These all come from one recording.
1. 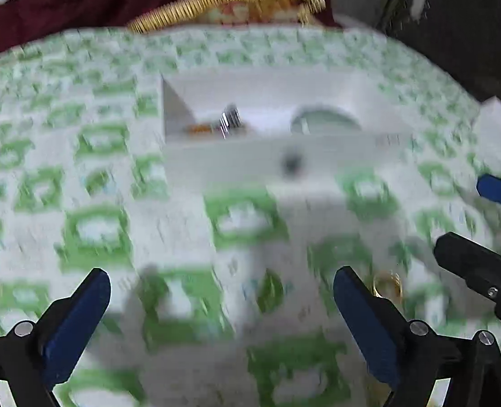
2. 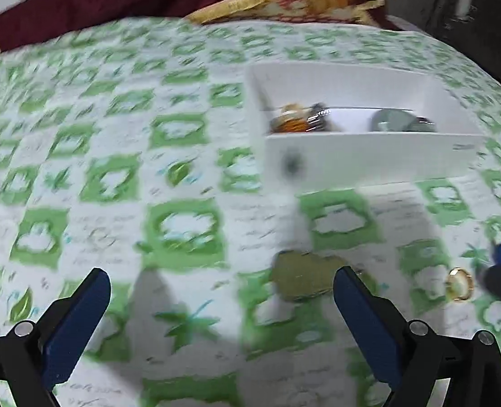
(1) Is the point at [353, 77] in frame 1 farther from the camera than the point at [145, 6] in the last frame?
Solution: no
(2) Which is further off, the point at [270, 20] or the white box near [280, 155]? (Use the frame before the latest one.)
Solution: the point at [270, 20]
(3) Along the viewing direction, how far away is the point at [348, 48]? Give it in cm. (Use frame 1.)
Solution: around 40.1 cm
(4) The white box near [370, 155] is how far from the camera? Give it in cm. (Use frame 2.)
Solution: around 15.3 cm
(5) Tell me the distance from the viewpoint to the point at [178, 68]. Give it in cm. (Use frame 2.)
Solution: around 27.4 cm
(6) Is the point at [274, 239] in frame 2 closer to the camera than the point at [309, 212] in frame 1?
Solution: yes
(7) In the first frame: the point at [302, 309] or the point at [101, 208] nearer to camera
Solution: the point at [302, 309]
